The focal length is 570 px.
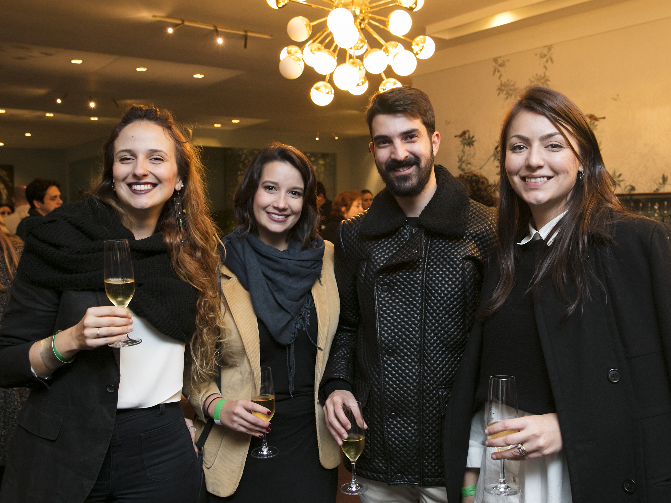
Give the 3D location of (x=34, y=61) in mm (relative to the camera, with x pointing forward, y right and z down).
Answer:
(7145, -3732, -2358)

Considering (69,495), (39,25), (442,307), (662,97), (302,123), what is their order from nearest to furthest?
1. (69,495)
2. (442,307)
3. (662,97)
4. (39,25)
5. (302,123)

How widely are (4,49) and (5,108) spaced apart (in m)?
4.28

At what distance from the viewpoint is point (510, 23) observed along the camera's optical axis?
5.28 m

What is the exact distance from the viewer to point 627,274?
1.35 meters

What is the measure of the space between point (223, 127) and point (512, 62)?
30.0 ft

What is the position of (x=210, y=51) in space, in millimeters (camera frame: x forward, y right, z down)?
(6747, -1471, -2365)

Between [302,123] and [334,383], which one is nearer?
[334,383]

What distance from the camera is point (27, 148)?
15388 millimetres

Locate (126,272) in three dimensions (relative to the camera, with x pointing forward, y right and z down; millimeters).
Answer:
(1484, -540, 55)

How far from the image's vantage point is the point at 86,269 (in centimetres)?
155

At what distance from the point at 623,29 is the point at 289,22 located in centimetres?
294

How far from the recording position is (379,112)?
186 centimetres

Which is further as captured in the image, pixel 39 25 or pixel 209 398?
pixel 39 25

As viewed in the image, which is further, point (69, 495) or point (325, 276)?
point (325, 276)

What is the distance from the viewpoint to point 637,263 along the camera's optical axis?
1.33m

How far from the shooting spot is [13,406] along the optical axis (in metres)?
2.83

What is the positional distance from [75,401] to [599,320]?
1344 mm

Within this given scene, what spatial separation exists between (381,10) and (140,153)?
4.56m

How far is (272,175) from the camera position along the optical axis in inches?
79.4

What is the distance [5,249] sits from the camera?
2875 millimetres

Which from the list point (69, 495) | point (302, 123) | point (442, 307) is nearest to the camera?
point (69, 495)

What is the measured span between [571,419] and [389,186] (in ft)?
2.94
